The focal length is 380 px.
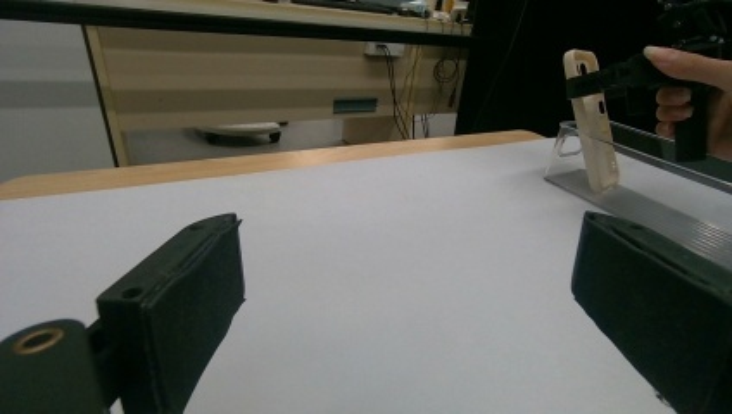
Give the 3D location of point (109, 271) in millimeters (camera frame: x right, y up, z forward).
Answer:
(-173, -43, 250)

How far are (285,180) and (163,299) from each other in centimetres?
34.3

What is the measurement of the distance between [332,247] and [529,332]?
15.4cm

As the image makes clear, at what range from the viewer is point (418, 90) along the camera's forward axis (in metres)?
1.718

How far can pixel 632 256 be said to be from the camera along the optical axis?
0.256 feet

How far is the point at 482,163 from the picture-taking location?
506 mm

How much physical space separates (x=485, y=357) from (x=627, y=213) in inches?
11.56

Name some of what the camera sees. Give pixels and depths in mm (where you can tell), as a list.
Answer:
- clear acrylic stand (656, 211)
- phone case (593, 130): 429 mm

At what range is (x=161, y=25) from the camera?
89.2cm

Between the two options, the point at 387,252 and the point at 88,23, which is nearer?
the point at 387,252

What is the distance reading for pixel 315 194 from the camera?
376 millimetres

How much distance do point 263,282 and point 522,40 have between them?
1.438 metres

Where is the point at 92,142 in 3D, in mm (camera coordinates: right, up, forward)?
(-879, 208, 1191)

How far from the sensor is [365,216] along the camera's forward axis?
0.349 metres

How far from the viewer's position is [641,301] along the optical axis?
0.250 feet

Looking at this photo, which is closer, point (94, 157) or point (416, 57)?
point (94, 157)

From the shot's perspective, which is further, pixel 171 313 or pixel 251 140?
pixel 251 140

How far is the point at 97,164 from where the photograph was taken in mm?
1230
